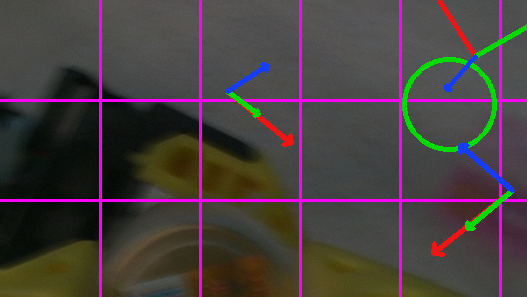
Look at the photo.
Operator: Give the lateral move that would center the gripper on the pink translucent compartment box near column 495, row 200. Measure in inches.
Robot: 7.2 right
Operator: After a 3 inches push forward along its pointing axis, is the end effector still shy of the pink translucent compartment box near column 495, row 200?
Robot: yes
